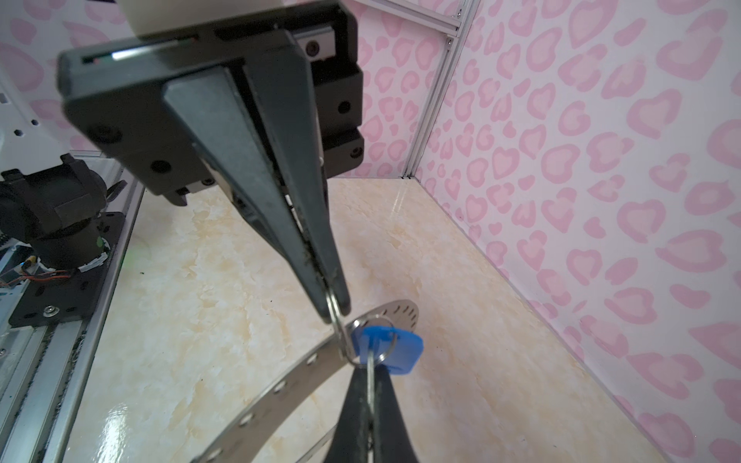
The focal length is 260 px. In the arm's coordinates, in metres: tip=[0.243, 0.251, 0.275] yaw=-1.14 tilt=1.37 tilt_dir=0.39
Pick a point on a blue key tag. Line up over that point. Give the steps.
Blue key tag: at (405, 349)
Where the gripper would land: below the image
Error right in the image ≈ 0.018 m
Error up in the image ≈ 0.015 m
Image right, in the arm's axes = (cos(yaw), sin(yaw)) = (cos(-1.14), sin(-1.14)) = (0.418, -0.909)
Image up, in the arm's axes = (-sin(yaw), cos(yaw)) = (0.909, 0.418)
Move = error right × image right + error up × image up = 0.018 × (0.418, -0.909) + 0.015 × (0.909, 0.418) = (0.021, -0.010) m
Goal = tip + move = (0.243, 0.251) + (0.021, -0.010) = (0.264, 0.241) m
Length of the move = √(0.021² + (-0.010)²) = 0.023 m
Lined up before the move (within 0.02 m)? 0.023 ≥ 0.02, so no
